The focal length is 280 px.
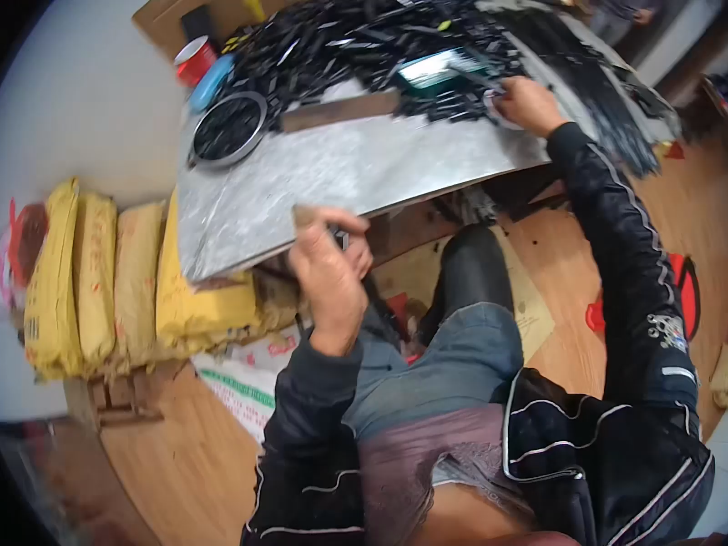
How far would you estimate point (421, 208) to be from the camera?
1139 mm

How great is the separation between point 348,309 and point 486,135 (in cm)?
32.9

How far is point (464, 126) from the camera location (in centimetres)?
36.3

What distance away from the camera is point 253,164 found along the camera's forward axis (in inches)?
14.93

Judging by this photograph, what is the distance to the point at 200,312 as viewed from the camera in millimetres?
798

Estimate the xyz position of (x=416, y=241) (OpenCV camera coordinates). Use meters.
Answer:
(0.211, -0.129, 1.124)

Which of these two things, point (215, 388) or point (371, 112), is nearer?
point (371, 112)

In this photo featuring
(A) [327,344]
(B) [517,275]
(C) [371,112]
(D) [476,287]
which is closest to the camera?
(A) [327,344]

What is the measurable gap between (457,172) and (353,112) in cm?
18.0

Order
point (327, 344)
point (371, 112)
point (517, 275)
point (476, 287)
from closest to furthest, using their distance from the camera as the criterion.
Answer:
1. point (327, 344)
2. point (371, 112)
3. point (476, 287)
4. point (517, 275)

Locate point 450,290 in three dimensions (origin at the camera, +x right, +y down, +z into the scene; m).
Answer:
(0.181, 0.036, 0.571)

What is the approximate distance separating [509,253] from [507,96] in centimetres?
91.7

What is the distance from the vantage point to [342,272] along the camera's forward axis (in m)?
0.231

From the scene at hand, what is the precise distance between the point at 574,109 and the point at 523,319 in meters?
0.902

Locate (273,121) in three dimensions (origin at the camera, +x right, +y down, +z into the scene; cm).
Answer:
(-14.6, -23.3, 37.5)

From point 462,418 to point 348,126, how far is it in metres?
0.412

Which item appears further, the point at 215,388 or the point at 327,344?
the point at 215,388

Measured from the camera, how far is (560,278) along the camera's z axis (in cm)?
115.1

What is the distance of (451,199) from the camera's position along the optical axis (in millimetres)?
1167

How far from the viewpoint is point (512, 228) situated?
109.4cm

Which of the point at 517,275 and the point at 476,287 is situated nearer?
the point at 476,287

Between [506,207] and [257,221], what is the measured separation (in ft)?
3.310

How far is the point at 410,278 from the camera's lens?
1.122 meters
